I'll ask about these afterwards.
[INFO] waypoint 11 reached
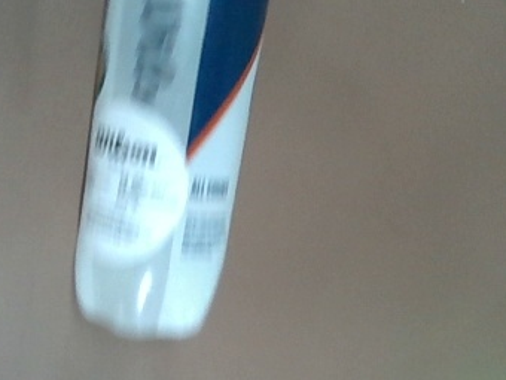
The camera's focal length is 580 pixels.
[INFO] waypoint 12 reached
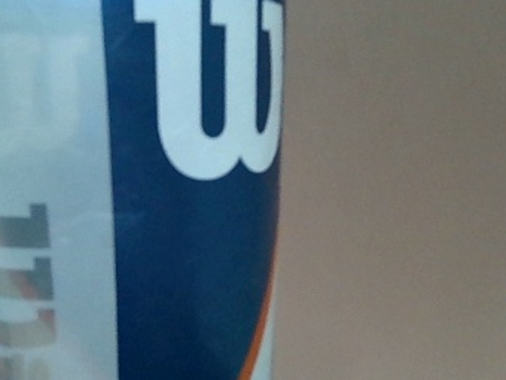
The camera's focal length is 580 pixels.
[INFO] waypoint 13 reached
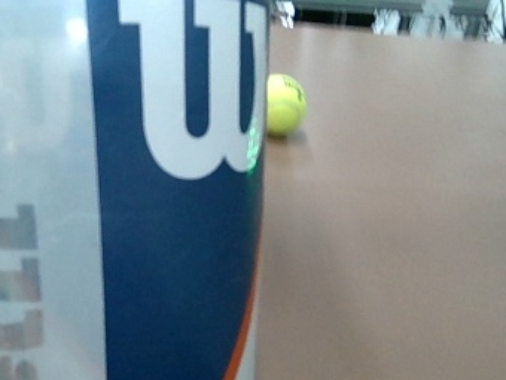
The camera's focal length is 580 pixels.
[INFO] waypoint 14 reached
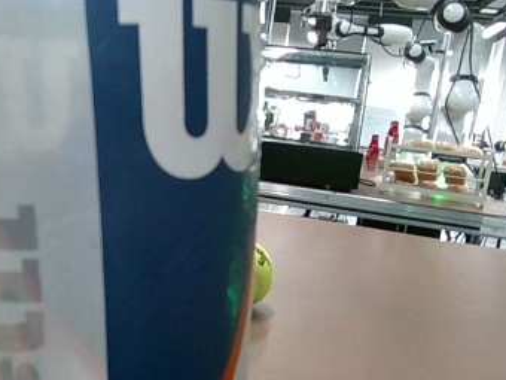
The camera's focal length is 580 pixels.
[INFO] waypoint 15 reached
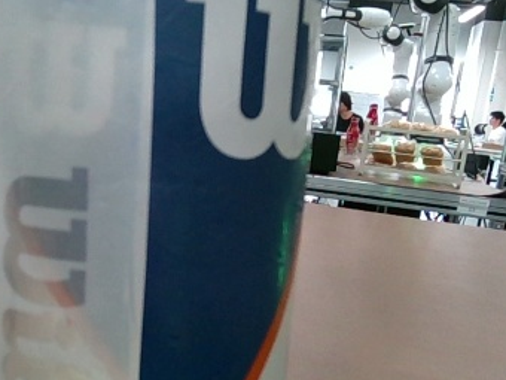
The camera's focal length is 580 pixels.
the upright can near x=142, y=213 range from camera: 8.6 cm
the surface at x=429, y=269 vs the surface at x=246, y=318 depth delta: 66.1 cm
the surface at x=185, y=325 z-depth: 9.0 cm
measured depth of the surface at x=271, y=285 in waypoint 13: 45.3 cm
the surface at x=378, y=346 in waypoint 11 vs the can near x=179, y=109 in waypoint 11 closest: the can near x=179, y=109 in waypoint 11
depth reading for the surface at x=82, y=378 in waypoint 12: 9.5 cm
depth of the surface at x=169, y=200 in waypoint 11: 25.2 cm
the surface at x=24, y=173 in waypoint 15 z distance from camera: 8.7 cm
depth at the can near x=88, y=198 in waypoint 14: 7.8 cm
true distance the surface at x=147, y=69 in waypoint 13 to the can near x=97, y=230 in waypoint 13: 2.4 cm
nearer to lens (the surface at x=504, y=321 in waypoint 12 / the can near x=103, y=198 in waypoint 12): the can near x=103, y=198 in waypoint 12
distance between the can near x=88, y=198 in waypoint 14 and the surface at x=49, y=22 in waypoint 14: 2.4 cm
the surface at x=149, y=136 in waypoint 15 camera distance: 8.4 cm
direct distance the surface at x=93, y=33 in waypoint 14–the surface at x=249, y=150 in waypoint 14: 3.2 cm
